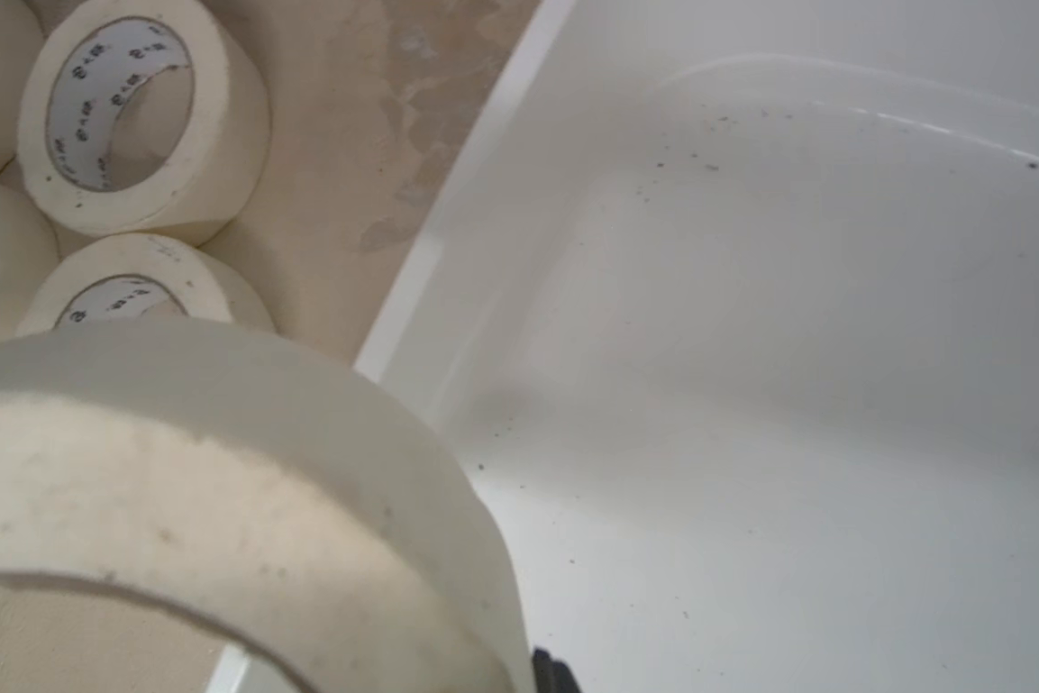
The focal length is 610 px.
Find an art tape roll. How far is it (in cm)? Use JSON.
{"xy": [145, 97], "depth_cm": 33.2}
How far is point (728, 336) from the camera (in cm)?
24.3
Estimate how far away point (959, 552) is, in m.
0.215
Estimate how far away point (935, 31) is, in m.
0.209
